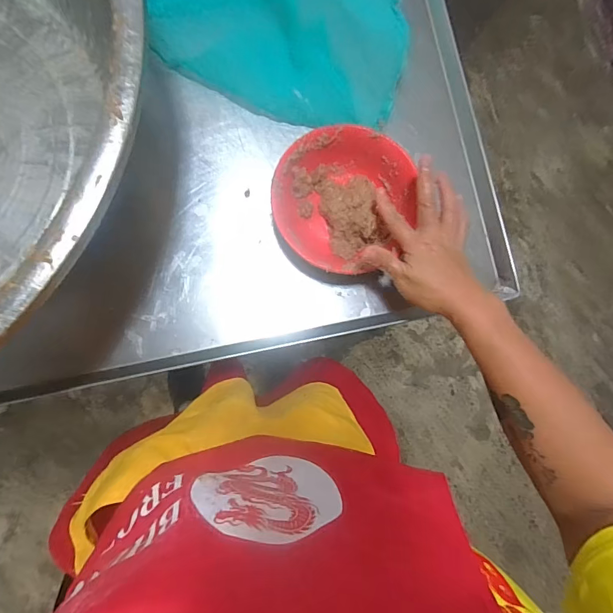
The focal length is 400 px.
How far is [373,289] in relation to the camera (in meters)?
0.490

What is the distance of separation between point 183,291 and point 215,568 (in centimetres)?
34.9

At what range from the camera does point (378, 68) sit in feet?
1.669

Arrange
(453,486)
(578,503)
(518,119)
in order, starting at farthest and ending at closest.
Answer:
1. (518,119)
2. (453,486)
3. (578,503)

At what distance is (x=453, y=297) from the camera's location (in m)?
0.388

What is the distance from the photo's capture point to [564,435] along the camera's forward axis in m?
0.327

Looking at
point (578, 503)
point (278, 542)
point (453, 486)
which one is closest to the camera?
point (278, 542)

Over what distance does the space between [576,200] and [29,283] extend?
164.6 cm

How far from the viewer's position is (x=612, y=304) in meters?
1.385

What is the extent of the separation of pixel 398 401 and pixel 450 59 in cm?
97.3

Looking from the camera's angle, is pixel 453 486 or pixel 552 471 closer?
pixel 552 471

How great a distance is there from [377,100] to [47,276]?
433 millimetres

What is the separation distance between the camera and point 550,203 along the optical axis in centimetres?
140.6

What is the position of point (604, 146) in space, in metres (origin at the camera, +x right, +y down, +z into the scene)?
(1.068, -0.574, 1.433)

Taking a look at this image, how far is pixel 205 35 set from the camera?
1.615ft

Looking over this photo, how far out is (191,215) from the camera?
489mm

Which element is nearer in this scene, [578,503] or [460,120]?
[578,503]

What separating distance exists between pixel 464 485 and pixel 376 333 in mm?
550

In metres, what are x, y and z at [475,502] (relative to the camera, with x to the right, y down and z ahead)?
(0.527, 0.611, 1.245)

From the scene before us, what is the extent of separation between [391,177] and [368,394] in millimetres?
294

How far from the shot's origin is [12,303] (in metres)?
0.273

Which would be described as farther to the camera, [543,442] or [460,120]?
[460,120]

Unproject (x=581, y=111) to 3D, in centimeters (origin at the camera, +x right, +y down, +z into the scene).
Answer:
(104.6, -74.1, 151.7)
